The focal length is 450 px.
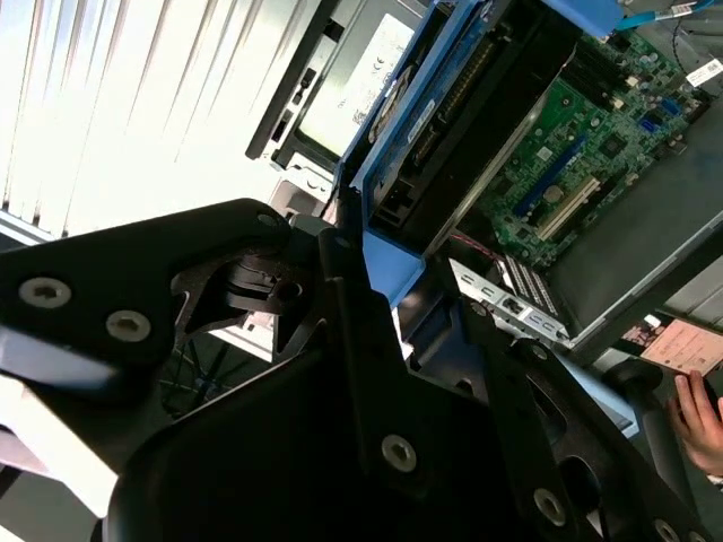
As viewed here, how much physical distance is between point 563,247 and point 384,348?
50.4 cm

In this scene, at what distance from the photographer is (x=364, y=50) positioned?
0.312 metres

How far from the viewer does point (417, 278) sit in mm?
144

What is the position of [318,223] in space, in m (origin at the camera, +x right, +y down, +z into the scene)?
(-0.012, -0.013, 0.129)

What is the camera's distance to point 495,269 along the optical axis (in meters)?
0.398

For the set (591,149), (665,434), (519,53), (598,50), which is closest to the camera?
(519,53)

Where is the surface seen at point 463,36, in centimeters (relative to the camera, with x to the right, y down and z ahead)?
(3.0, -6.7, 12.9)

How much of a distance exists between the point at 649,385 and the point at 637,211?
31.4cm

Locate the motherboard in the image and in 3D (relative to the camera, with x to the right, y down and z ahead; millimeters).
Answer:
[589,158], at (245, -117, 473)

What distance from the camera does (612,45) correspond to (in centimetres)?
41.6

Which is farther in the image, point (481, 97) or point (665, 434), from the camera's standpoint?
point (665, 434)

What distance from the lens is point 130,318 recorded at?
0.068 meters

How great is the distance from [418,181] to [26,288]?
10.5 centimetres

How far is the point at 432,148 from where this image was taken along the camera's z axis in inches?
5.32

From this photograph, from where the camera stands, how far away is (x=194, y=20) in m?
0.452

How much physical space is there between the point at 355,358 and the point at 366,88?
0.942ft

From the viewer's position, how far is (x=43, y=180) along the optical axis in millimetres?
558

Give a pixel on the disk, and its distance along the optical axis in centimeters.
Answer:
(453, 112), 13.0 centimeters

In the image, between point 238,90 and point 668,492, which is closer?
point 668,492
